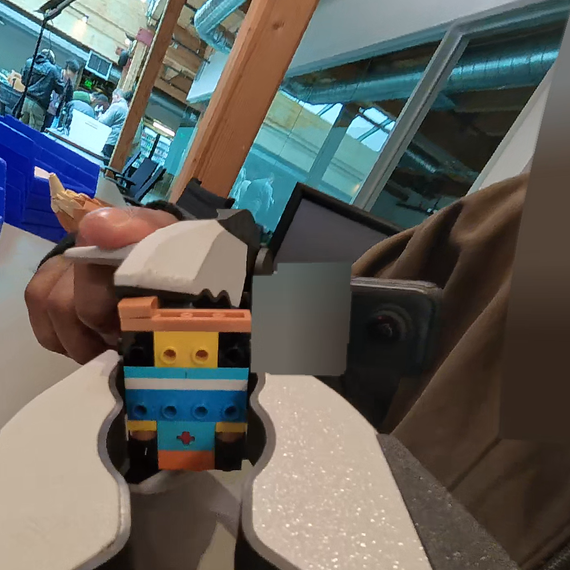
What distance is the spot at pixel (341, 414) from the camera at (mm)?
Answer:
100mm
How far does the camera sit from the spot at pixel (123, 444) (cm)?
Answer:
9.4cm
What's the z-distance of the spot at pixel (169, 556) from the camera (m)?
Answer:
0.204m
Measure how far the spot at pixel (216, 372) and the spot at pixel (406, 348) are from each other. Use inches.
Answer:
5.5in
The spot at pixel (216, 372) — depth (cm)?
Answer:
11.2cm
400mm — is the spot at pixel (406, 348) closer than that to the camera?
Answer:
yes
